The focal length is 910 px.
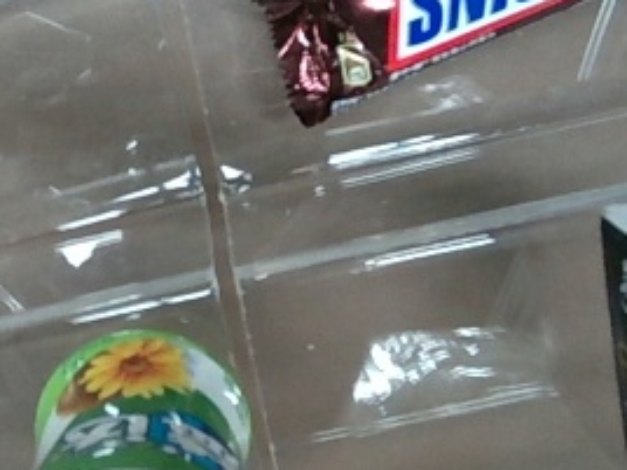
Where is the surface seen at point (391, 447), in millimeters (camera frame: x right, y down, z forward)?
(26, 75, 326)

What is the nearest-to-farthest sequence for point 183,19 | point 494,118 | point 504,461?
point 183,19
point 494,118
point 504,461

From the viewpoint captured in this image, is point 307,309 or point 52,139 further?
point 307,309

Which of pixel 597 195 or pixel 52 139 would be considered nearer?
pixel 52 139

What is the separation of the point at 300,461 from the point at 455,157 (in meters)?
0.118

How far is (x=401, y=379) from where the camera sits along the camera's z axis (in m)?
0.320

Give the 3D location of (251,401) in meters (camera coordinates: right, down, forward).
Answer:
(-0.022, 0.058, 0.315)

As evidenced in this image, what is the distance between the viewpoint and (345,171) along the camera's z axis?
0.298 meters

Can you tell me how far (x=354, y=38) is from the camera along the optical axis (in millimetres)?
246

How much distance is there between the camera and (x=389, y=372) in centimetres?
31.9

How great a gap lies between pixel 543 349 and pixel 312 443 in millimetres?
85

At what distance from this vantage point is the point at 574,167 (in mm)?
308

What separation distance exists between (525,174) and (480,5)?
7.9 cm

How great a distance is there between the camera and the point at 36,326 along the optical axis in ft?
0.975

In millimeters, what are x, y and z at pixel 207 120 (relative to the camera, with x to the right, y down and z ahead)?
(-34, -37, 287)

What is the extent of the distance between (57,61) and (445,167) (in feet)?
0.423

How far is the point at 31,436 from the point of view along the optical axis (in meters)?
0.308

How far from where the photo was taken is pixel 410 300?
0.313 meters

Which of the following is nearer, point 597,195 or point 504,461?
point 597,195

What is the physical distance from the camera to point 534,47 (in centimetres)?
29.5

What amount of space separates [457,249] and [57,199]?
0.436 feet

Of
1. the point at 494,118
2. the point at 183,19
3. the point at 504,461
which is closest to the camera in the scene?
the point at 183,19

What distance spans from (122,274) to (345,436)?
97 mm
